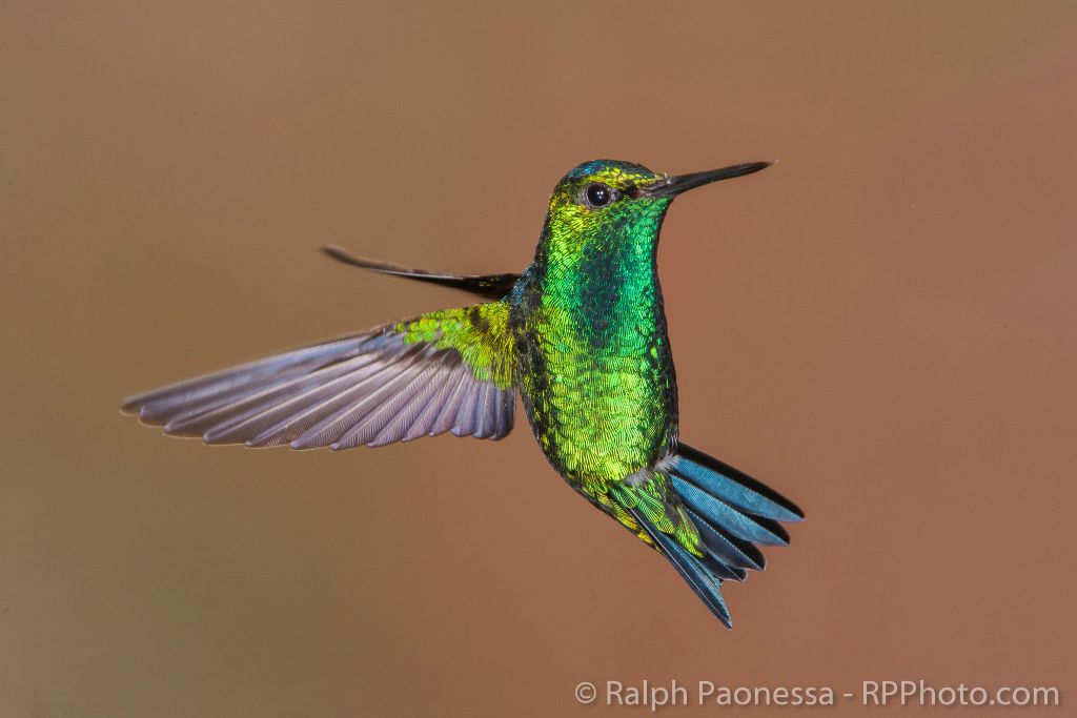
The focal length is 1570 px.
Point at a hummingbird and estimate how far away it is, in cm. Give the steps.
Location: (536, 359)
Opposite edges: (133, 396), (800, 514)
Apparent size = sqrt((800 - 133)**2 + (514 - 396)**2) = 677 px
Physical size ~ 8.2 cm
Distance = focal length * physical size / apparent size = 1570 * 8.2 / 677 = 19.0 cm
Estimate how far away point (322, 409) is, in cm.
19.8
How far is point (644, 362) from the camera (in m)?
0.185
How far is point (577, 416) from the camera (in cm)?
18.7
